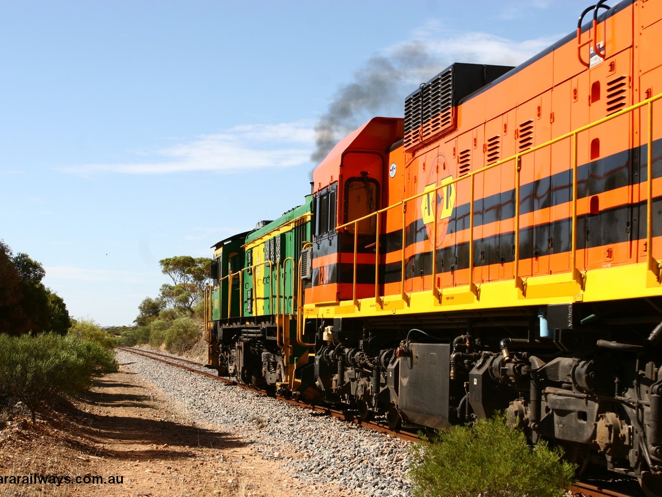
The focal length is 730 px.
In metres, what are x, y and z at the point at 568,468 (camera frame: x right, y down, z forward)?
(1.76, 1.63, 5.41)

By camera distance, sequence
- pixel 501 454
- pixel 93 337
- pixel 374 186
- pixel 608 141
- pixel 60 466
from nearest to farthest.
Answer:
pixel 501 454
pixel 608 141
pixel 60 466
pixel 374 186
pixel 93 337

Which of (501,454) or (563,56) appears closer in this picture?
(501,454)

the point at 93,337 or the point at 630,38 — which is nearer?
the point at 630,38

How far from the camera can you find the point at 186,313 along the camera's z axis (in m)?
72.2

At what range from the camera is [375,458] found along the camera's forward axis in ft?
28.6

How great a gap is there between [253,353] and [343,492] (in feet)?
34.1

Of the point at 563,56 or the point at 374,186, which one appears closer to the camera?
the point at 563,56

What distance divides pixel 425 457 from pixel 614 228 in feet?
8.02

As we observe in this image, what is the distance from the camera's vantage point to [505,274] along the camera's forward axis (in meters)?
7.55

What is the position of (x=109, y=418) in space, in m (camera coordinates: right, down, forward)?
(-4.12, 3.16, 13.48)

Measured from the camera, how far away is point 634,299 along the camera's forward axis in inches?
207

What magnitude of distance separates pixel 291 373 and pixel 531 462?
29.1 ft

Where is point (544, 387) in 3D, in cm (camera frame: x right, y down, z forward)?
(189, 123, 643)

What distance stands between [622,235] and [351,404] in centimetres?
705

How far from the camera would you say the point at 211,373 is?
80.6ft

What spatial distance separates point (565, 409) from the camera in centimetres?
605

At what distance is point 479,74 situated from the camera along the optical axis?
902 cm

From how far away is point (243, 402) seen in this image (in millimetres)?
15364

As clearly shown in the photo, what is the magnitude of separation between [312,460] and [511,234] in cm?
376

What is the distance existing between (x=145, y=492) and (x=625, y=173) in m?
5.24

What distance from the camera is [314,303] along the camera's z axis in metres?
12.0

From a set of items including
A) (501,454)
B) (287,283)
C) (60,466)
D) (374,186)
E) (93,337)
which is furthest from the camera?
(93,337)
